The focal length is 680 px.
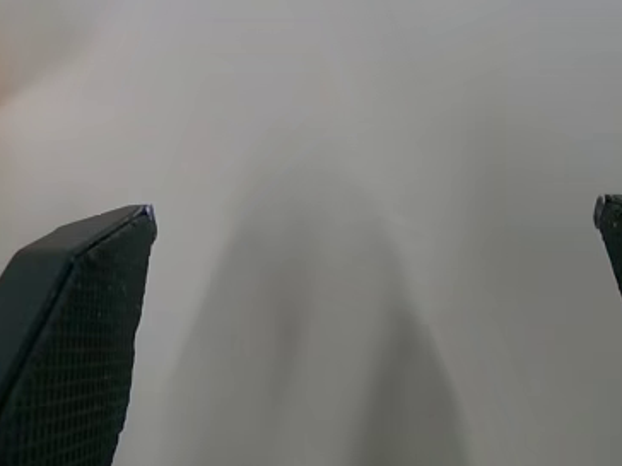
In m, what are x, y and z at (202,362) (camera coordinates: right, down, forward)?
(-0.021, 0.025, 0.131)

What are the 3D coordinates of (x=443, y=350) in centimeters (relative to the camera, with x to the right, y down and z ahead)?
(2.7, 2.4, 14.1)

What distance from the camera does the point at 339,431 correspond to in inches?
5.03

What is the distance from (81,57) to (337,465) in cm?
12.2

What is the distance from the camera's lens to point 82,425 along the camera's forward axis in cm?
7.3

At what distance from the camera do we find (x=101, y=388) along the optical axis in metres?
0.078

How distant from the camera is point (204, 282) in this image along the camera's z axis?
0.142 m

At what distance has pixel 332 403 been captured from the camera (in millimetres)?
131

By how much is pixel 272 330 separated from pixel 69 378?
0.070 metres

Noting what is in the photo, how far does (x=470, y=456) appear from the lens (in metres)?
0.128

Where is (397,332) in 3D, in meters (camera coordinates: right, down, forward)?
(0.018, 0.020, 0.142)

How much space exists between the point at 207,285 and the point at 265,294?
0.040 feet

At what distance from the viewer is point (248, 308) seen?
140 millimetres

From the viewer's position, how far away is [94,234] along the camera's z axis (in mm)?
82

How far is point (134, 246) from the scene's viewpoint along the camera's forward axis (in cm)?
9.3

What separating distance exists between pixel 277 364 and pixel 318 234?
0.110 ft

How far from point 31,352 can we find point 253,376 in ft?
0.234
